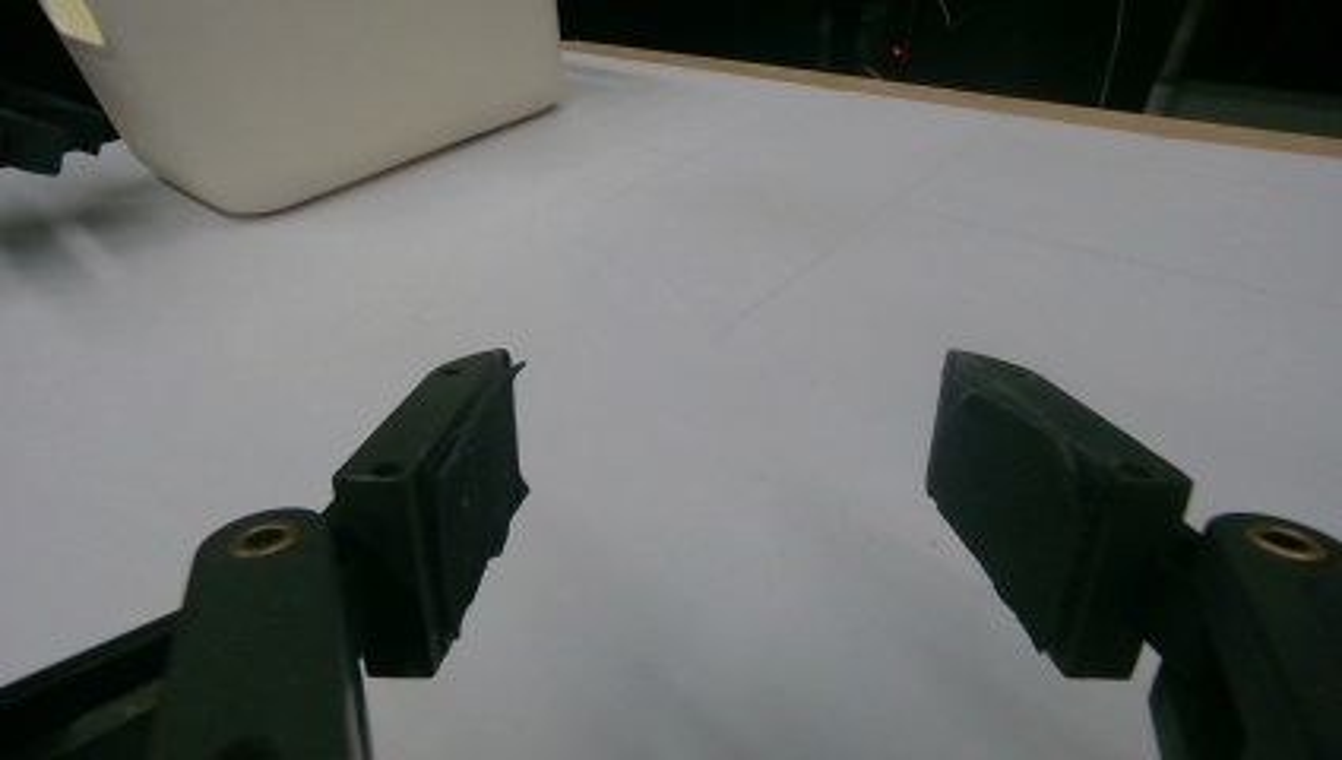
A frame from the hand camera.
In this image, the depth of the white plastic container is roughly 32 cm.
